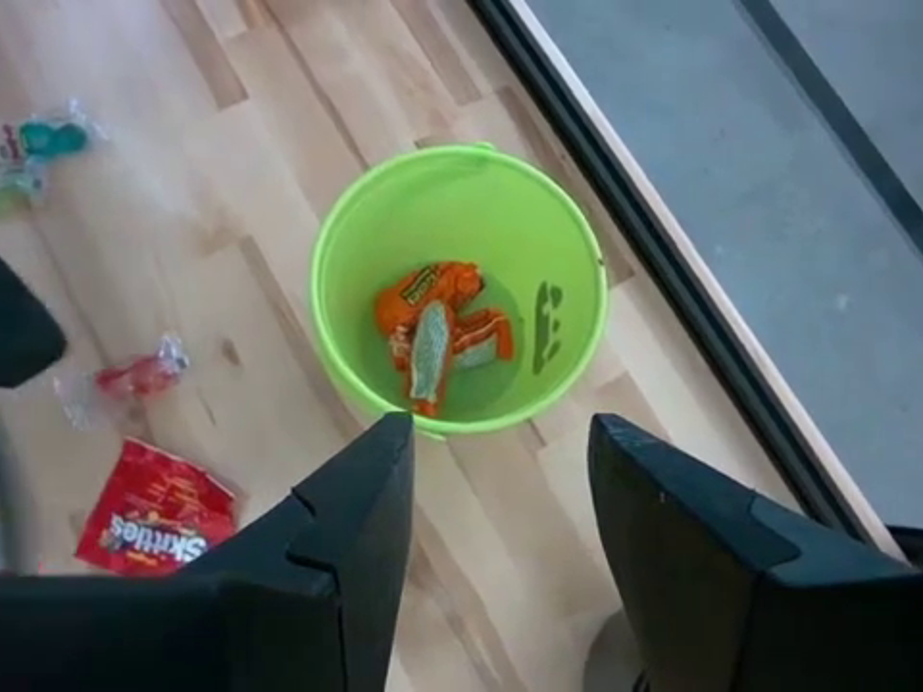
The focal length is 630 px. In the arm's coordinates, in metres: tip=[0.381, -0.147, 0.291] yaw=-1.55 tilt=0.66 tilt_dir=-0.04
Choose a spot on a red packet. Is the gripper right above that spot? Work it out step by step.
Red packet: pixel (160, 519)
Spot straight below the gripper: (452, 508)
Gap right in the picture: about -0.173 m
Gap up in the picture: about -0.008 m
Picture right, in the arm's axes = (cos(yaw), sin(yaw)) = (cos(-1.55), sin(-1.55)) = (0.021, -1.000)
Picture up, in the arm's axes = (-sin(yaw), cos(yaw)) = (1.000, 0.021)
Move = gap right * picture right + gap up * picture up = -0.173 * (0.021, -1.000) + (-0.008) * (1.000, 0.021) = (-0.012, 0.173) m
Target = tip + move = (0.381, -0.147) + (-0.012, 0.173) = (0.369, 0.026) m
Length of the move = sqrt((-0.012)^2 + 0.173^2) = 0.173 m
Lined up (within 0.02 m)? 0.173 >= 0.02, so no
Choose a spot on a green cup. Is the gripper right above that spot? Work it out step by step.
Green cup: pixel (454, 202)
Spot straight below the gripper: (452, 508)
Gap right in the picture: about -0.002 m
Gap up in the picture: about 0.169 m
Picture right, in the arm's axes = (cos(yaw), sin(yaw)) = (cos(-1.55), sin(-1.55)) = (0.021, -1.000)
Picture up, in the arm's axes = (-sin(yaw), cos(yaw)) = (1.000, 0.021)
Move = gap right * picture right + gap up * picture up = -0.002 * (0.021, -1.000) + 0.169 * (1.000, 0.021) = (0.169, 0.006) m
Target = tip + move = (0.381, -0.147) + (0.169, 0.006) = (0.550, -0.141) m
Length of the move = sqrt(0.169^2 + 0.006^2) = 0.169 m
Lined up (within 0.02 m)? 0.169 >= 0.02, so no
